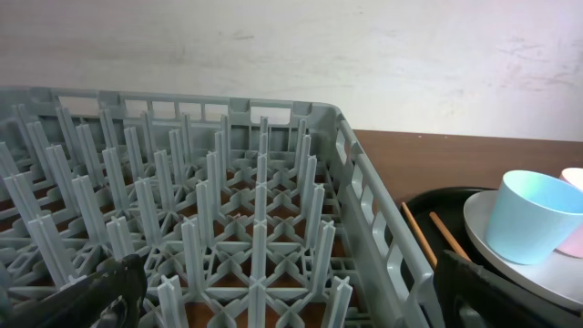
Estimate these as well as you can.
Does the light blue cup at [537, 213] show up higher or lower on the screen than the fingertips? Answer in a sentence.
The light blue cup at [537, 213] is higher in the 2D image.
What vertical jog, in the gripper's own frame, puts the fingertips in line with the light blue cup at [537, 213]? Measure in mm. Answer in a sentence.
The gripper's vertical error to the light blue cup at [537, 213], expressed in its own frame, is 96 mm down.
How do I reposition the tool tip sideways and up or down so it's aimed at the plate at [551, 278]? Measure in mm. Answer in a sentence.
Shift it 278 mm right and 175 mm down.
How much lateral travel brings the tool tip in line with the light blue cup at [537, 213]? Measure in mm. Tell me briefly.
Around 240 mm right.
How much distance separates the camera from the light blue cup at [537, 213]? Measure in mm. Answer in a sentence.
The camera is 285 mm from the light blue cup at [537, 213].
